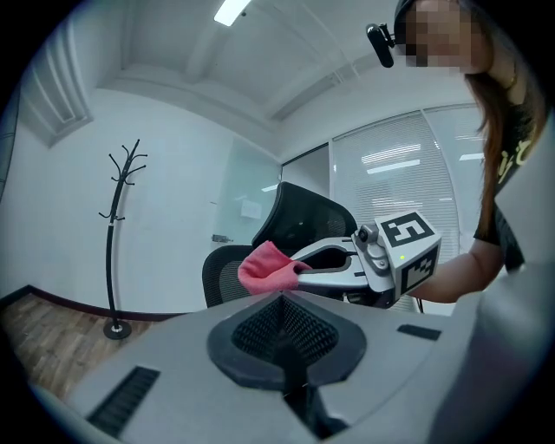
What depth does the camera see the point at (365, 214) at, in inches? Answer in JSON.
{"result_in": 42.2}
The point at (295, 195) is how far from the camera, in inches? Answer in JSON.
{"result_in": 12.3}
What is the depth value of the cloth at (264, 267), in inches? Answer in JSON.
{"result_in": 6.2}
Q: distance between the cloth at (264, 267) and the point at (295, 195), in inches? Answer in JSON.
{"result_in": 8.1}
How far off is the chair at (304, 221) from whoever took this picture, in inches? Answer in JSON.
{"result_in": 14.1}
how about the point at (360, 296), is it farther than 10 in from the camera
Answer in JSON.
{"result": false}
